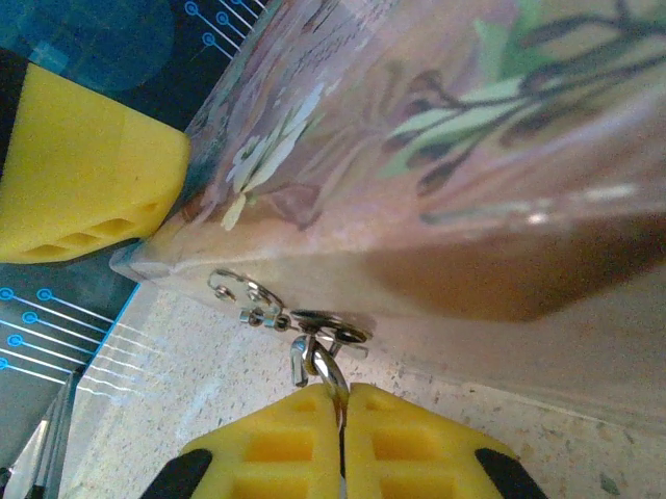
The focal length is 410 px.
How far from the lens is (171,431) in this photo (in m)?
0.250

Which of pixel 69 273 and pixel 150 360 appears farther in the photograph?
pixel 69 273

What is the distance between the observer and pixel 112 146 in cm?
10.4

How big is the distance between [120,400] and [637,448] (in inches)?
15.20

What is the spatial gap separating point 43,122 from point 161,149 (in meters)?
0.038

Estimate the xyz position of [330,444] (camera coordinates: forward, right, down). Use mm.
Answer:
(66, -1, 31)

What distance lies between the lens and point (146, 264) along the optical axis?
0.112 metres

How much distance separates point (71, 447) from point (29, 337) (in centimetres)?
24.0

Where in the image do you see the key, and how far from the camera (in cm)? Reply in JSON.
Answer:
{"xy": [332, 383], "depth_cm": 8.7}

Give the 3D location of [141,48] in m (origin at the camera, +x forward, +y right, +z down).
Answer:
(0.554, -0.266, -0.282)

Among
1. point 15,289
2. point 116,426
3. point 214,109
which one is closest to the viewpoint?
point 214,109

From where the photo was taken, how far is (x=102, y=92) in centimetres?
54.4

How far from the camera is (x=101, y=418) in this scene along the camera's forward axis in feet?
1.234

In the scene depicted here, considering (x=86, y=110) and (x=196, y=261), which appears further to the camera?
(x=86, y=110)

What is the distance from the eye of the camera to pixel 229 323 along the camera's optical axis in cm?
26.4

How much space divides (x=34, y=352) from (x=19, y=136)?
595mm

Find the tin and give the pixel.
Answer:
[468, 156]

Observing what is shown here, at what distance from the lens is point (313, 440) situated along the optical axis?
68 mm

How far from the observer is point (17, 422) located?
1.895ft
